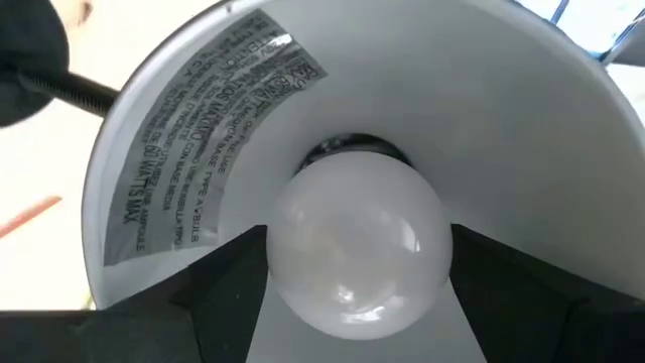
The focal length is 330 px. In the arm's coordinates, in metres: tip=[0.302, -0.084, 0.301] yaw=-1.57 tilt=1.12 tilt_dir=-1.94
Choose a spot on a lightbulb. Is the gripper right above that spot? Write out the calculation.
Lightbulb: pixel (358, 247)
Where the gripper would land: left of the picture
Offset right in the picture ≈ -0.014 m, after correcting for the viewing angle (in raw pixels, the point is right of the landing spot)
Offset up in the picture ≈ 0.014 m
Picture right, in the arm's axes = (cos(yaw), sin(yaw)) = (cos(-1.57), sin(-1.57)) = (0.001, -1.000)
Picture up, in the arm's axes = (-sin(yaw), cos(yaw)) = (1.000, 0.001)
Move = offset right · picture right + offset up · picture up = -0.014 · (0.001, -1.000) + 0.014 · (1.000, 0.001) = (0.014, 0.014) m
Goal = tip + move = (0.302, -0.084) + (0.014, 0.014) = (0.316, -0.070) m
Length of the move = √(0.014² + 0.014²) = 0.01980 m
Lined up (within 0.02 m)? 0.01980 < 0.02, so yes
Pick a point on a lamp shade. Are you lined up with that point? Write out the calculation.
Lamp shade: pixel (171, 162)
Where the gripper would land: left of the picture
Offset right in the picture ≈ -0.025 m, after correcting for the viewing angle (in raw pixels, the point is right of the landing spot)
Offset up in the picture ≈ 0.032 m
Picture right, in the arm's axes = (cos(yaw), sin(yaw)) = (cos(-1.57), sin(-1.57)) = (0.001, -1.000)
Picture up, in the arm's axes = (-sin(yaw), cos(yaw)) = (1.000, 0.001)
Move = offset right · picture right + offset up · picture up = -0.025 · (0.001, -1.000) + 0.032 · (1.000, 0.001) = (0.032, 0.025) m
Goal = tip + move = (0.302, -0.084) + (0.032, 0.025) = (0.334, -0.059) m
Length of the move = √(0.032² + 0.025²) = 0.041 m
Lined up (within 0.02 m)? 0.041 ≥ 0.02, so no
